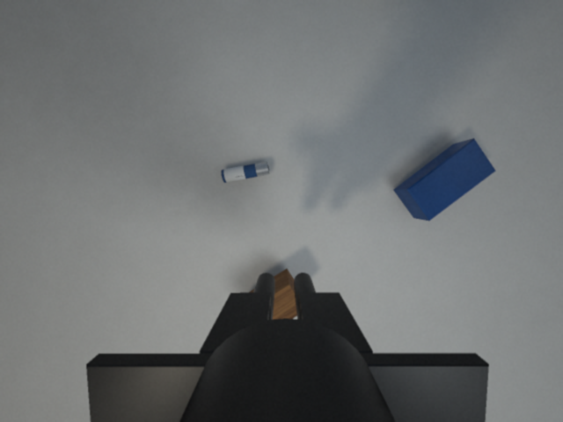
So if I just push forward from here, do I pass within 5 cm of the battery?
[A] No
[B] Yes
=> A
What's the spacing between the jaw tips and the block at (x=444, y=179)?
[A] 19.3 cm
[B] 11.0 cm
=> A
Question for the scene: gripper goes 10 cm ahead in its facing direction — is the battery still beyond it?
[A] Yes
[B] No
=> B
How long is a straight line from the fingertips to point (x=561, y=332)?
[A] 37.0 cm
[B] 25.0 cm
[C] 54.7 cm
=> A
Point (x=558, y=47) within 29 cm of the fingers' ends?
[A] Yes
[B] No
=> B
Is point (x=316, y=116) at a distance of less than 30 cm from the tips of the gripper fingers?
[A] Yes
[B] No
=> A
